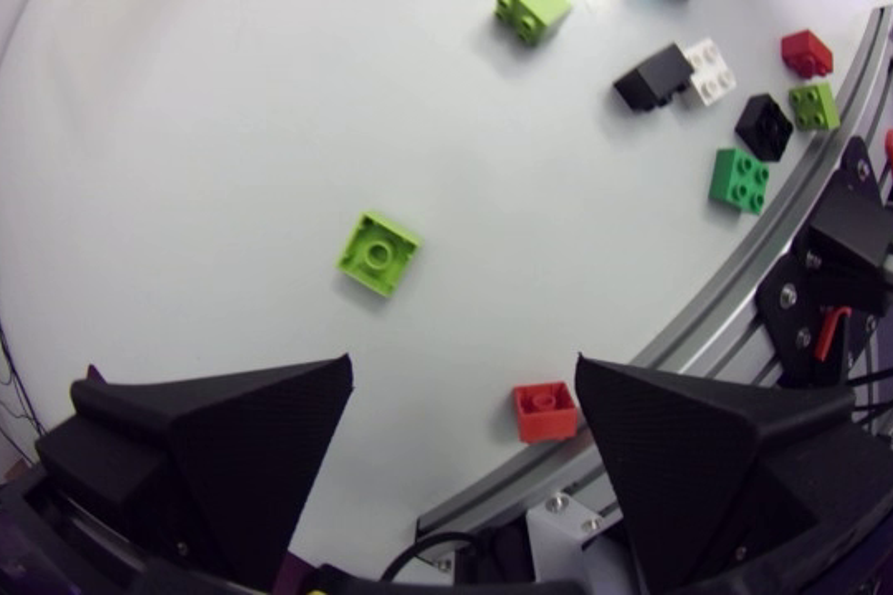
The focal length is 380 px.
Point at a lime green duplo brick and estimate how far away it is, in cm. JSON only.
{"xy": [384, 245], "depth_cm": 17.5}
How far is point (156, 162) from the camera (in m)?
0.185
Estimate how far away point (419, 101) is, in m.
0.179
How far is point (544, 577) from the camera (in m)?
0.145
